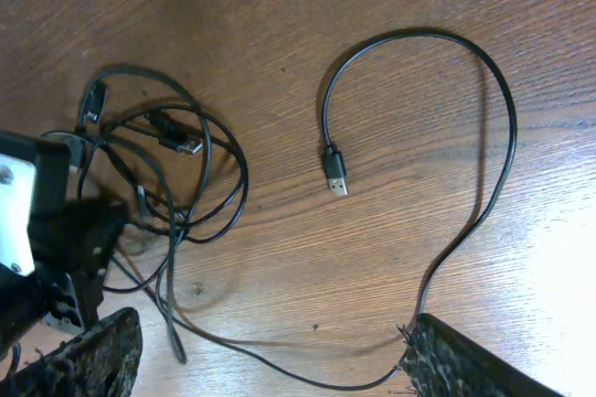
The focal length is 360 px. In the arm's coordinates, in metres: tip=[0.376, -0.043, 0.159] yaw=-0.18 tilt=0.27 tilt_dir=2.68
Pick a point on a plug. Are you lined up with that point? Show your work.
Plug: at (332, 160)
Where the gripper would land: (343, 171)
Error right in the picture ~ -0.007 m
Error up in the picture ~ 0.007 m
Picture right, in the arm's axes = (cos(yaw), sin(yaw)) = (cos(-0.18), sin(-0.18)) = (0.984, -0.179)
Picture up, in the arm's axes = (-sin(yaw), cos(yaw)) = (0.179, 0.984)
Move = error right * picture right + error up * picture up = -0.007 * (0.984, -0.179) + 0.007 * (0.179, 0.984) = (-0.006, 0.008) m
Target = tip + move = (0.376, -0.043) + (-0.006, 0.008) = (0.370, -0.035) m
Length of the move = sqrt((-0.006)**2 + 0.008**2) = 0.010 m
Lined up (within 0.02 m)? 0.010 < 0.02, so yes
